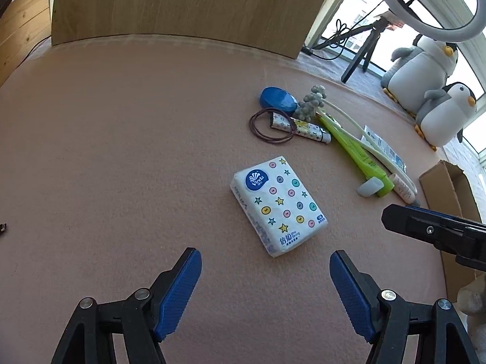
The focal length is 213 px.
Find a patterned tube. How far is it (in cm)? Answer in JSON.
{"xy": [301, 127], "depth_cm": 24.9}
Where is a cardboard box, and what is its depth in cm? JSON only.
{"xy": [448, 182], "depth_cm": 26.6}
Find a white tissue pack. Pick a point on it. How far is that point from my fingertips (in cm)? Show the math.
Where the fingertips would meet: pixel (265, 248), depth ≈ 13.1 cm
White tissue pack: pixel (278, 205), depth ≈ 16.7 cm
Ahead = object depth − fingertip depth = 16.7 − 13.1 = 3.6 cm
Right of the fingertips ≈ 1.1 cm
Down from the fingertips ≈ -2.5 cm
Straight-line distance = √(ahead² + right² + down²) = √(3.6² + 1.1² + (-2.5)²) = 4.5 cm
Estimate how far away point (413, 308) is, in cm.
6.1
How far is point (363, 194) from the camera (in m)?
0.246
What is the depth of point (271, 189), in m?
0.172
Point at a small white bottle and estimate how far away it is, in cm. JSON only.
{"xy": [405, 188], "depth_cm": 26.9}
